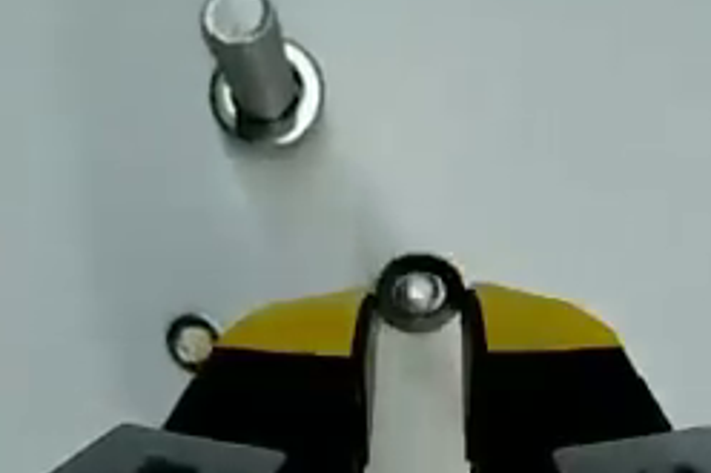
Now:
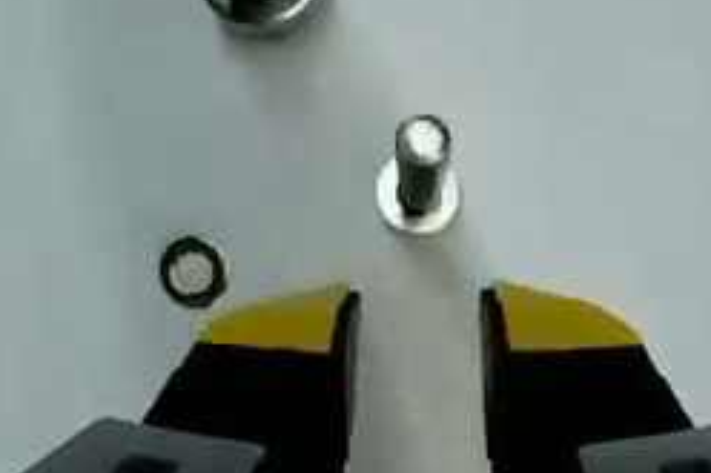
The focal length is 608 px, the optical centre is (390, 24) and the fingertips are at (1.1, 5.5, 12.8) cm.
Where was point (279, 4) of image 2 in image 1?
[278, 127]
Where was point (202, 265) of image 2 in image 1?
[202, 338]
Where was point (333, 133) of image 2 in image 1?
[325, 243]
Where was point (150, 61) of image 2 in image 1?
[158, 158]
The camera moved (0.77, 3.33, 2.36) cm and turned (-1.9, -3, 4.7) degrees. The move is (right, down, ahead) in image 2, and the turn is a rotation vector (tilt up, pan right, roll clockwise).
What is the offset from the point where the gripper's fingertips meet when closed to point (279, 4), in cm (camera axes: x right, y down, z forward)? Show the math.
In image 1: (278, 127)
Lens distortion: small
Without the rotation = (278, 127) rotated by (1.9, 3, -4.7) degrees = (319, 113)
Disparity in y = 113 - 4 = 109 px
Pixels from centre = 113 - 24 = 89 px
Depth = (focal length · move down - pixels from centre · move ahead) / disparity = (608 · 3.33 - 89 · 2.36) / 109 = (2024.64 - 210.04) / 109 = 1814.6 / 109 = 16.6 cm
Right of the camera = (x - centre x) · depth / focal length = (279 - 390) · 16.6 / 608 = -3.0 cm
Down from the camera = (y - centre y) · depth / focal length = (4 - 24) · 16.6 / 608 = -0.5 cm
Offset = (right, down, depth) - fingertips = (-3.0, -0.5, 16.6) - (1.1, 5.5, 12.8) = (-4.1, -6.0, 3.8) cm
Between the fingers? no
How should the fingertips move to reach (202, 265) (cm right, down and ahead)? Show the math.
In image 1: (202, 338)
Lens distortion: too large to triangulate
Depth by eye ≈ 14.5 cm
Right of the camera ≈ -4.9 cm
Down from the camera ≈ 6.3 cm
Offset = (right, down, depth) - fingertips = (-4.9, 6.3, 14.5) - (1.1, 5.5, 12.8) = (-6.0, 0.8, 1.7) cm
Between the fingers? no
